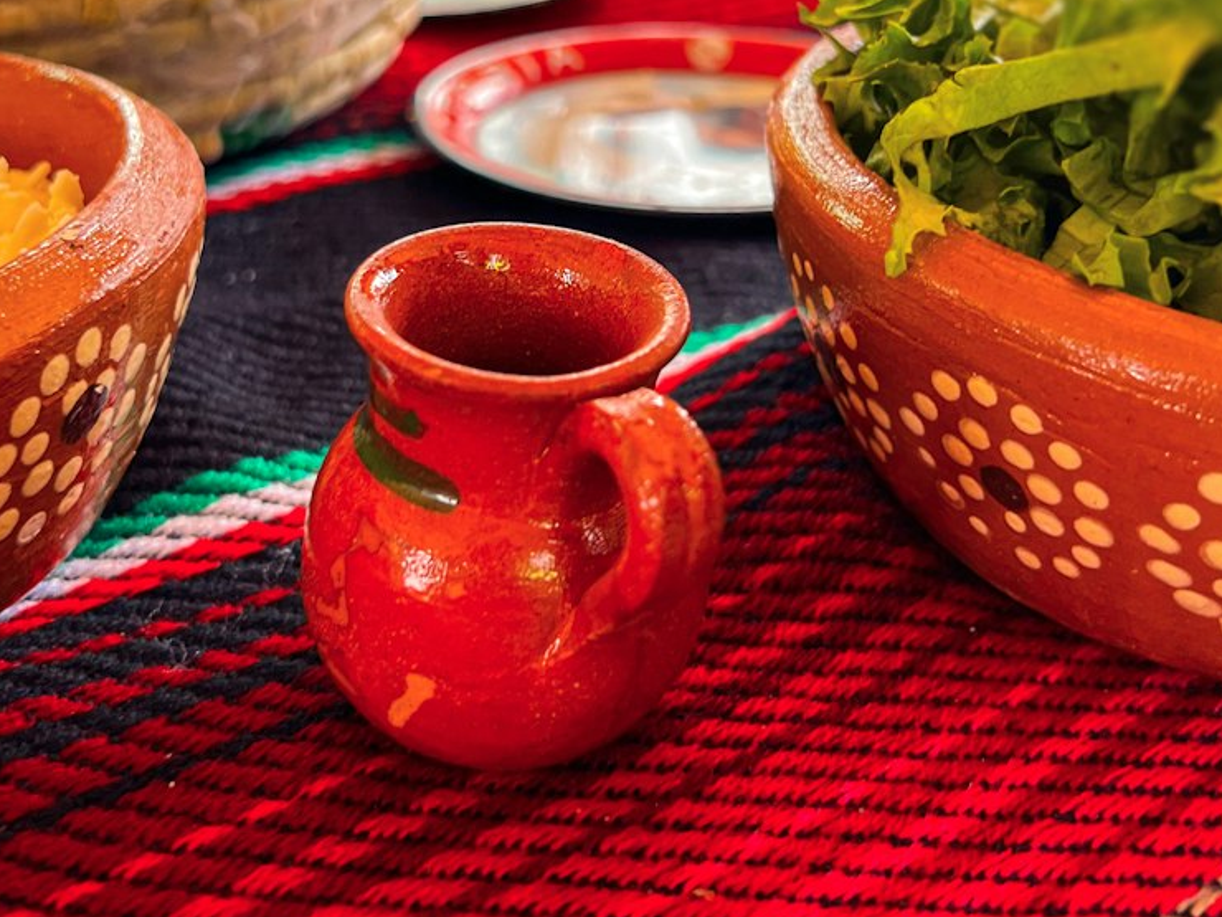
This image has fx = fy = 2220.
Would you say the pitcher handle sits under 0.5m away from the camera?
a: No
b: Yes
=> b
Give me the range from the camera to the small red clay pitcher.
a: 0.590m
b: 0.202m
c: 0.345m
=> c
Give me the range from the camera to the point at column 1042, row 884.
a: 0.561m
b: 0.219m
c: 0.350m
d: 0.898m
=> c
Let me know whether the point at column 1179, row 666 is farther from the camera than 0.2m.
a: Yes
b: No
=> a
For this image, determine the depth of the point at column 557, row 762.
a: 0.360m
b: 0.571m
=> a
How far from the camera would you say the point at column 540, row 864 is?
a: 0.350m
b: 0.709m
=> a
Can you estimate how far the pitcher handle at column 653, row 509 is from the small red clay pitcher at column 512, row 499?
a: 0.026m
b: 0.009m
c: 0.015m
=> a
